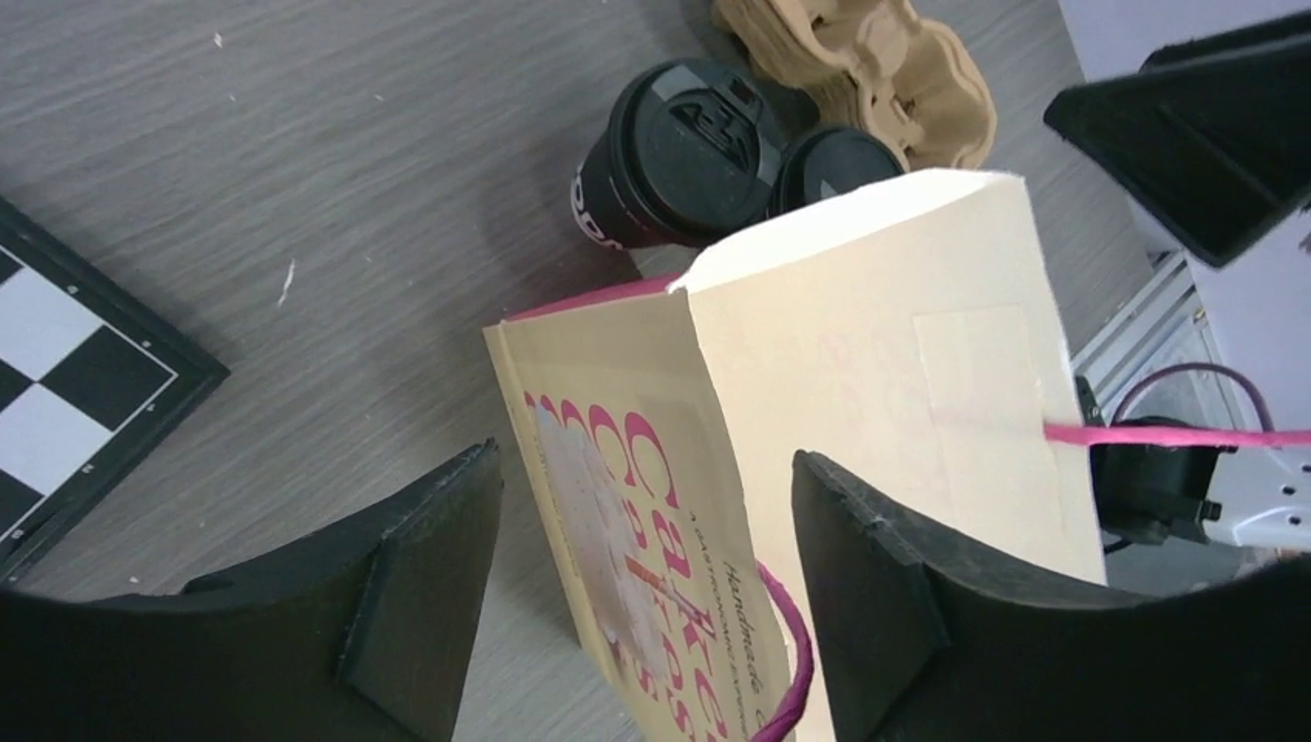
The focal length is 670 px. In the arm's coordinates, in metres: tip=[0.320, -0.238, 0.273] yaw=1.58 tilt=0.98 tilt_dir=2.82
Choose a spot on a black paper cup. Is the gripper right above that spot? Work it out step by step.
Black paper cup: pixel (676, 176)
Going straight down, the gripper lands at: (458, 418)
Gap right in the picture ≈ 0.079 m
Gap up in the picture ≈ 0.114 m
Picture right, in the arm's axes = (cos(yaw), sin(yaw)) = (cos(1.58), sin(1.58)) = (-0.009, 1.000)
Picture up, in the arm's axes = (-sin(yaw), cos(yaw)) = (-1.000, -0.009)
Move = gap right × picture right + gap up × picture up = 0.079 × (-0.009, 1.000) + 0.114 × (-1.000, -0.009) = (-0.115, 0.078) m
Goal = tip + move = (0.320, -0.238) + (-0.115, 0.078) = (0.205, -0.160) m
Distance to move = √((-0.115)² + 0.078²) = 0.139 m
Lined up (within 0.02 m)? 0.139 ≥ 0.02, so no
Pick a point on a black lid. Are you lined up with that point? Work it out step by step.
Black lid: pixel (840, 161)
Going straight down, the gripper lands at: (458, 418)
Gap right in the picture ≈ 0.175 m
Gap up in the picture ≈ 0.135 m
Picture right, in the arm's axes = (cos(yaw), sin(yaw)) = (cos(1.58), sin(1.58)) = (-0.009, 1.000)
Picture up, in the arm's axes = (-sin(yaw), cos(yaw)) = (-1.000, -0.009)
Move = gap right × picture right + gap up × picture up = 0.175 × (-0.009, 1.000) + 0.135 × (-1.000, -0.009) = (-0.137, 0.174) m
Goal = tip + move = (0.320, -0.238) + (-0.137, 0.174) = (0.183, -0.064) m
Distance to move = √((-0.137)² + 0.174²) = 0.221 m
Lined up (within 0.02 m)? 0.221 ≥ 0.02, so no
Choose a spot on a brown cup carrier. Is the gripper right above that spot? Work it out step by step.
Brown cup carrier: pixel (880, 62)
Going straight down, the gripper lands at: (458, 418)
Gap right in the picture ≈ 0.239 m
Gap up in the picture ≈ 0.219 m
Picture right, in the arm's axes = (cos(yaw), sin(yaw)) = (cos(1.58), sin(1.58)) = (-0.009, 1.000)
Picture up, in the arm's axes = (-sin(yaw), cos(yaw)) = (-1.000, -0.009)
Move = gap right × picture right + gap up × picture up = 0.239 × (-0.009, 1.000) + 0.219 × (-1.000, -0.009) = (-0.221, 0.237) m
Goal = tip + move = (0.320, -0.238) + (-0.221, 0.237) = (0.099, -0.001) m
Distance to move = √((-0.221)² + 0.237²) = 0.324 m
Lined up (within 0.02 m)? 0.324 ≥ 0.02, so no
